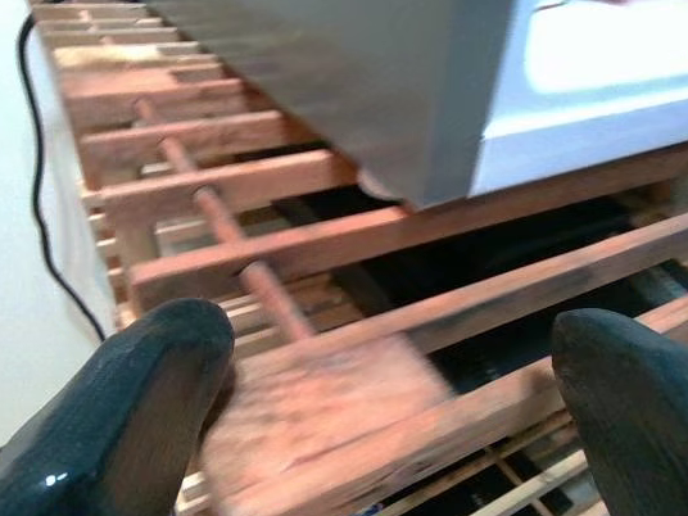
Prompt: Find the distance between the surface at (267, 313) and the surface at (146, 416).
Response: ~0.065 meters

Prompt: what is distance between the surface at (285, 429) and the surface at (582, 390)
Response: ~0.053 meters

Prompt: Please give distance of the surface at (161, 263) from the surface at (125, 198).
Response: ~0.045 meters

